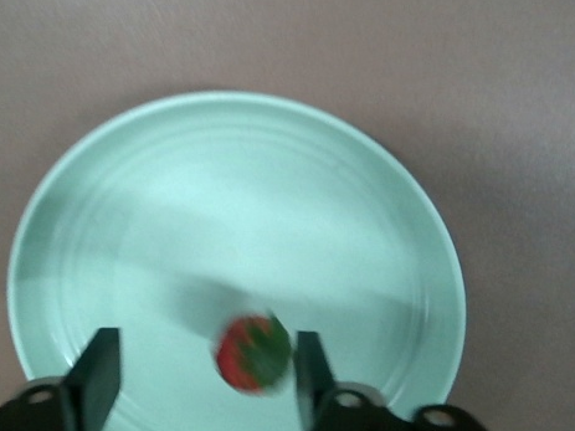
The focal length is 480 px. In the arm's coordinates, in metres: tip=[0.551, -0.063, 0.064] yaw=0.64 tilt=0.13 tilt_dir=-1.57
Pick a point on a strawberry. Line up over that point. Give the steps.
Strawberry: at (252, 353)
Where the gripper would land: (226, 295)
Gap right in the image ≈ 0.013 m
Gap up in the image ≈ -0.016 m
Image right, in the arm's axes = (cos(yaw), sin(yaw)) = (cos(0.64), sin(0.64)) = (0.802, 0.597)
Image up, in the arm's axes = (-sin(yaw), cos(yaw)) = (-0.597, 0.802)
Move = gap right * image right + gap up * image up = 0.013 * (0.802, 0.597) + (-0.016) * (-0.597, 0.802) = (0.020, -0.005) m
New position = tip + move = (0.551, -0.063) + (0.020, -0.005) = (0.571, -0.068) m
Distance to move = sqrt(0.020^2 + (-0.005)^2) = 0.021 m
Lined up before moving (within 0.02 m)? 0.021 >= 0.02, so no
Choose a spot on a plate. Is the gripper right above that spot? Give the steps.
Plate: at (86, 209)
Where the gripper would land: (226, 295)
Gap right in the image ≈ -0.063 m
Gap up in the image ≈ 0.043 m
Image right, in the arm's axes = (cos(yaw), sin(yaw)) = (cos(0.64), sin(0.64)) = (0.802, 0.597)
Image up, in the arm's axes = (-sin(yaw), cos(yaw)) = (-0.597, 0.802)
Move = gap right * image right + gap up * image up = -0.063 * (0.802, 0.597) + 0.043 * (-0.597, 0.802) = (-0.076, -0.003) m
New position = tip + move = (0.551, -0.063) + (-0.076, -0.003) = (0.475, -0.066) m
Distance to move = sqrt((-0.076)^2 + (-0.003)^2) = 0.076 m
Lined up (within 0.02 m)? 0.076 >= 0.02, so no
